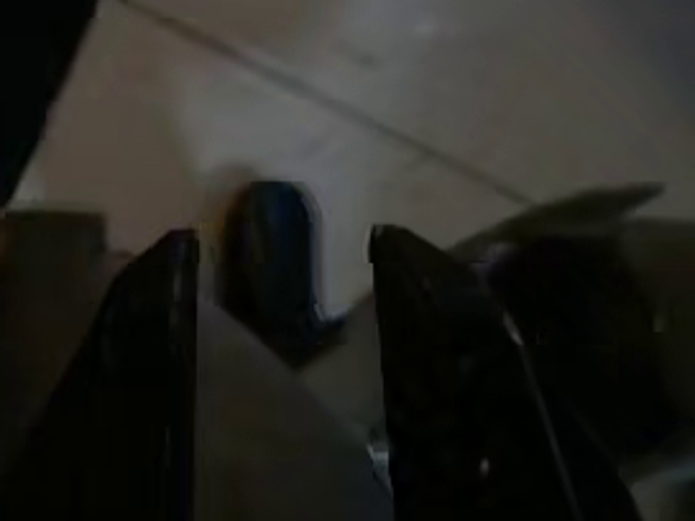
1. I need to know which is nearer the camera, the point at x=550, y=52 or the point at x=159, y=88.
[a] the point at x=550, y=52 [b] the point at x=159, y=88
b
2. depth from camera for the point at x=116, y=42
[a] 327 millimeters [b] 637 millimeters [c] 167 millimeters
b
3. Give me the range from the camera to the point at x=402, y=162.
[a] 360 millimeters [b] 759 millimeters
b
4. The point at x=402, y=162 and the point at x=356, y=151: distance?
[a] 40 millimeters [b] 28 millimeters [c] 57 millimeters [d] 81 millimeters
a
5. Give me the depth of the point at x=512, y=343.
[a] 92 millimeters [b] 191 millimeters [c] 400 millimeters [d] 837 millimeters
a
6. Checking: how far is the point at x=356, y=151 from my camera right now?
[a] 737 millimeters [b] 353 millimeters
a
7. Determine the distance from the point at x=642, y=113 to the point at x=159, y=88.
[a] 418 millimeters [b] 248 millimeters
a
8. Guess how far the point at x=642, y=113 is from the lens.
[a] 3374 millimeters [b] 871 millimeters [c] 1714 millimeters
b
